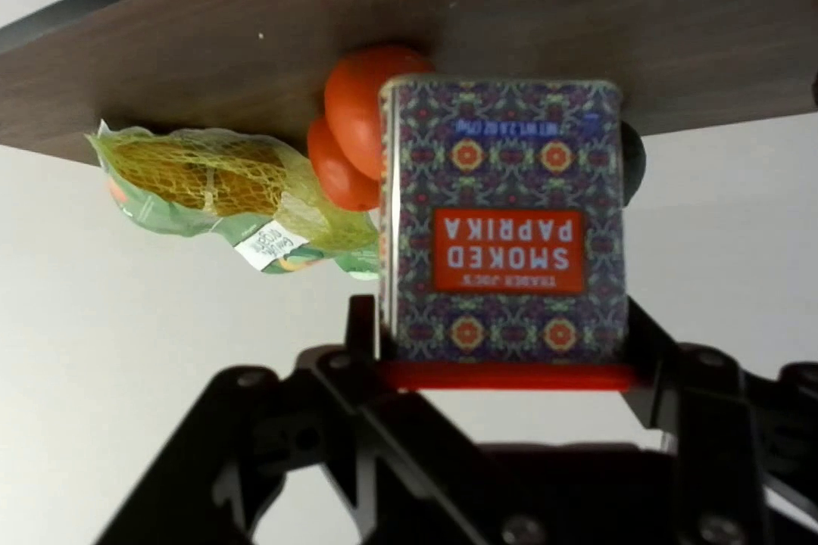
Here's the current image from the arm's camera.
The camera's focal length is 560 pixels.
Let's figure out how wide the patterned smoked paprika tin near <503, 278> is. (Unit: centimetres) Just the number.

6.1

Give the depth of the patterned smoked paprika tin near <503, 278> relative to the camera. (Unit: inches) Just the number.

5.4

